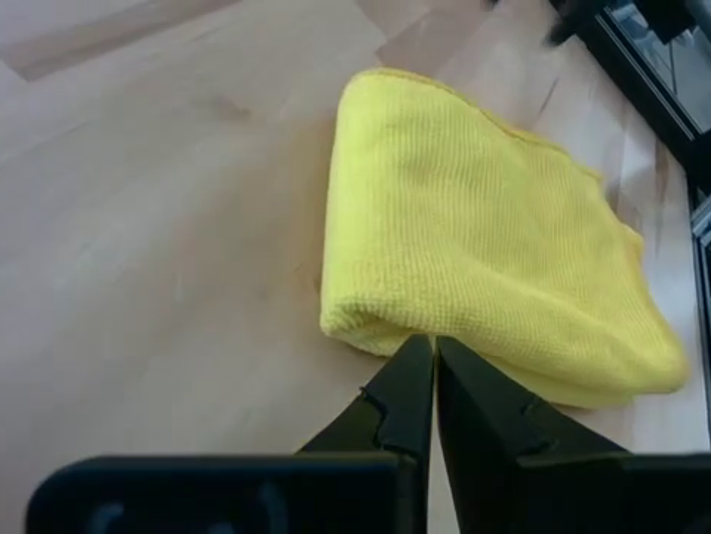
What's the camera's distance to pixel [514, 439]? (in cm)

From the viewpoint of this photo, pixel [514, 439] is 5.9 centimetres away.

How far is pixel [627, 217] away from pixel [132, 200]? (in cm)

Between pixel [627, 217] and pixel [132, 200], the distance is 31.0 centimetres.

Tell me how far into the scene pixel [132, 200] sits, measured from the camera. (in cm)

The estimated depth of pixel [132, 200] from the camera is 12.5 centimetres.

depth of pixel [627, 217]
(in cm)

Measured from the camera, pixel [627, 217] is 31.7 centimetres away.

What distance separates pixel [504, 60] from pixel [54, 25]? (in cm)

The distance from pixel [504, 60] to pixel [54, 25] is 25.8 centimetres.

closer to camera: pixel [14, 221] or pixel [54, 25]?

For pixel [14, 221] versus pixel [54, 25], closer to the camera is pixel [14, 221].

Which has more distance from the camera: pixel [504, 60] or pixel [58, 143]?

Of the two, pixel [58, 143] and pixel [504, 60], the farther is pixel [504, 60].

